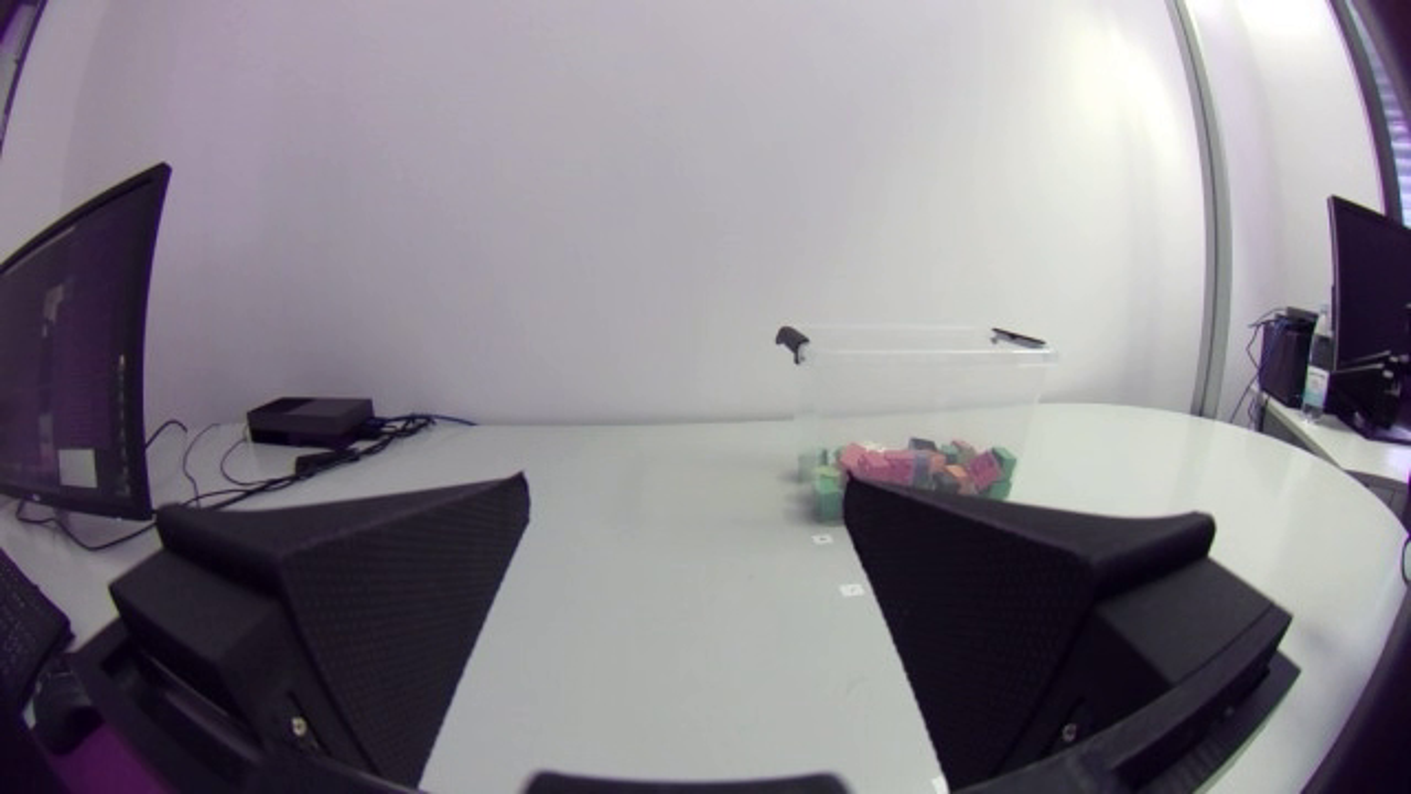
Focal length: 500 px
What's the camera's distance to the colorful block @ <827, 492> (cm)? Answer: 45.3 centimetres
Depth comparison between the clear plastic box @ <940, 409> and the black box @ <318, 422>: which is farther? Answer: The black box
